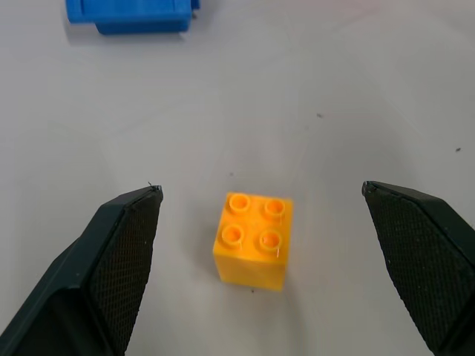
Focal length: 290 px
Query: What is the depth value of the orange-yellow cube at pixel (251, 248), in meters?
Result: roughly 0.125 m
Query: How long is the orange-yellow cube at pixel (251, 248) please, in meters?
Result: roughly 0.045 m
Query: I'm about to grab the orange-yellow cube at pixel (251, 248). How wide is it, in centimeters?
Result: roughly 3.2 cm
